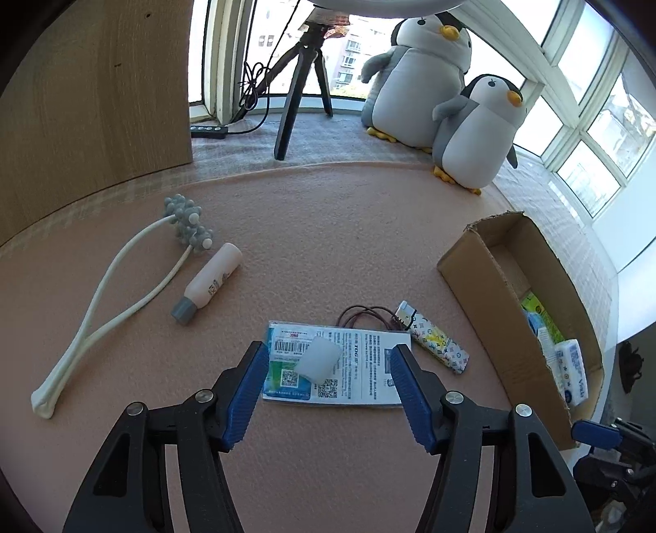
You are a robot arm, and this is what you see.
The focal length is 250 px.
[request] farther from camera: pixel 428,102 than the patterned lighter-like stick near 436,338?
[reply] Yes
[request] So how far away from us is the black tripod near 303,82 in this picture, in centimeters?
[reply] Around 25cm
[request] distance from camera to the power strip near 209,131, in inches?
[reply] Around 11in
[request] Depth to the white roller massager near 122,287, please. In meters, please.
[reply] Around 0.16m
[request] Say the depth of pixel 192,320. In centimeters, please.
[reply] Around 17cm
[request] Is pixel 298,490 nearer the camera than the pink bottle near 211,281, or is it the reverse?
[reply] Pixel 298,490
